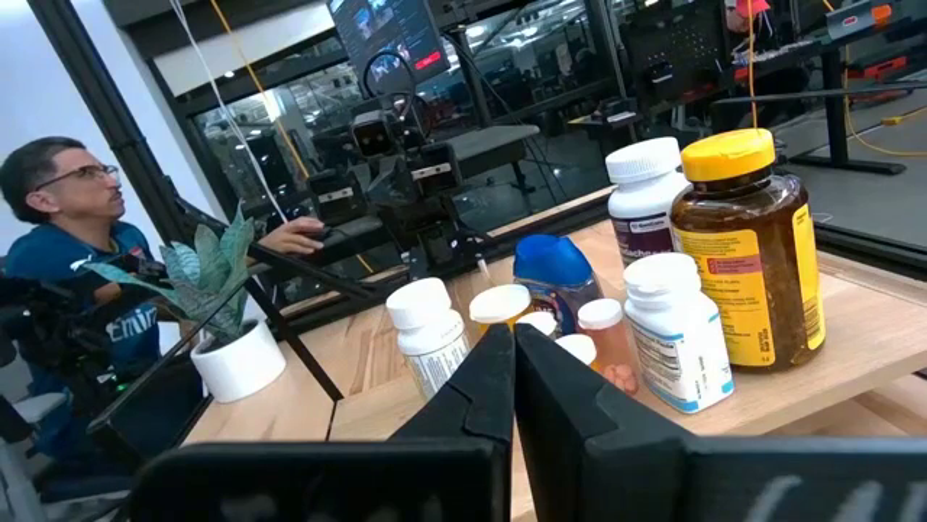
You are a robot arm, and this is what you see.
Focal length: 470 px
[request] To approach the yellow cap at (735, 152) from the side facing the blue-capped bottle at (555, 274), do I come in from the right or left, in the camera view?
Options: left | right
[reply] left
[request] Seen from the camera, does reaching the yellow cap at (735, 152) from its left put the hand between the blue-capped bottle at (555, 274) and the yellow cap at (735, 152)?
Options: no | yes
[reply] yes
